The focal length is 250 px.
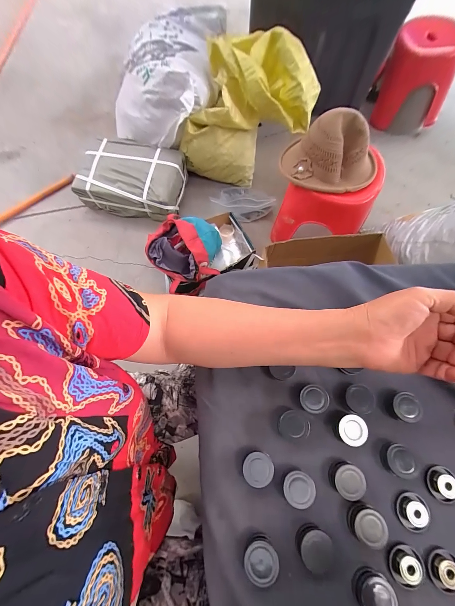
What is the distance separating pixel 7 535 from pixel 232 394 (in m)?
0.215

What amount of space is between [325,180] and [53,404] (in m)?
0.830

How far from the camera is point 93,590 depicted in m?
0.183

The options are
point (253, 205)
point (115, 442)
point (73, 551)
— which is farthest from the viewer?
point (253, 205)

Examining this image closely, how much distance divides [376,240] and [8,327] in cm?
83.1

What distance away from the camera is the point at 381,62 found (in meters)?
1.110

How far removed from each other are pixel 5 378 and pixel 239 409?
22.7cm

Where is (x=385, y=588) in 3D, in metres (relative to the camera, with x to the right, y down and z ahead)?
(0.149, 0.268, 0.234)

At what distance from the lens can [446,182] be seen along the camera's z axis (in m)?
1.192

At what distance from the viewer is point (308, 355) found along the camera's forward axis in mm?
253

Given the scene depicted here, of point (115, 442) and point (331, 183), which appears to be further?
point (331, 183)

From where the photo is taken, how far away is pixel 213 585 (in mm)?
245

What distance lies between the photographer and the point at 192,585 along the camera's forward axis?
30.2 centimetres

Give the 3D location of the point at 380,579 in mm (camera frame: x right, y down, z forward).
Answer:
(146, 265, 238)

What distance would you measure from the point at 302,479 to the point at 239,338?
0.163 m

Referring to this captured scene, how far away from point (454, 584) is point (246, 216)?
94.5cm

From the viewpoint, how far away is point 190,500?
0.661 m

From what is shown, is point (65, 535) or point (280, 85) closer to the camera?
point (65, 535)

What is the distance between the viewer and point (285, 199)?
84.3 cm

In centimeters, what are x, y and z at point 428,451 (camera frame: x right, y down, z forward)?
(23.6, 17.4, 29.3)

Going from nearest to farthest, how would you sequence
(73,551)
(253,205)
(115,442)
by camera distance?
(73,551) < (115,442) < (253,205)

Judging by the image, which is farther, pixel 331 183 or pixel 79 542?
pixel 331 183

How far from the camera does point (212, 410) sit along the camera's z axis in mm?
305
